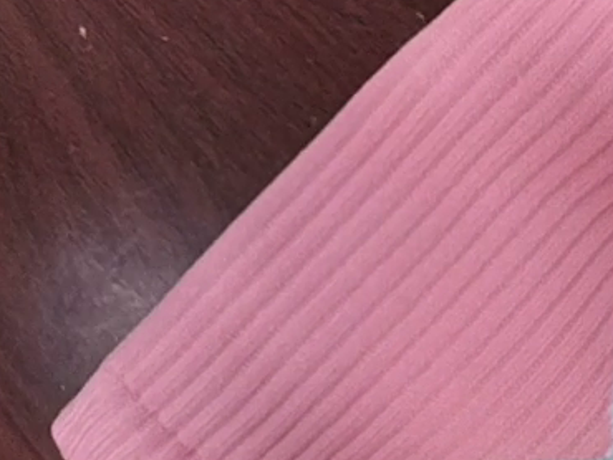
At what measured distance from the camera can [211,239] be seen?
0.11 metres

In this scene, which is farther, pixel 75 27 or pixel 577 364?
pixel 75 27

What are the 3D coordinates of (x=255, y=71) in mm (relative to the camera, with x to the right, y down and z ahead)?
(-11, -33, 115)

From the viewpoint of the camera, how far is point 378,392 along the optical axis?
0.10 m

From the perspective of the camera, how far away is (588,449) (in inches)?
3.40

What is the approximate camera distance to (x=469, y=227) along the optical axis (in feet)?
0.32

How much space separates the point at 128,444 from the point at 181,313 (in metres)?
0.03

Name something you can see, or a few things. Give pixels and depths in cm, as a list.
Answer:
- pink sock [496,285]: 9.6 cm

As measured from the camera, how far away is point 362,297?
4.01 inches

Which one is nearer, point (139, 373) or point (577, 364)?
point (577, 364)

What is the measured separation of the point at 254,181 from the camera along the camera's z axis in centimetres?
11.2

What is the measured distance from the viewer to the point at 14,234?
12.2 centimetres

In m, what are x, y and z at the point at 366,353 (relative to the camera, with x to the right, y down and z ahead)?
(0.011, 0.022, 0.099)

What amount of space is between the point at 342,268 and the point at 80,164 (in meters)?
0.06

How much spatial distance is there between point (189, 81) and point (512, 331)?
0.272ft

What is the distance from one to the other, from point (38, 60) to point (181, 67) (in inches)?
1.64

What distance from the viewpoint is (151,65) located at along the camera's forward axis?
0.12 meters
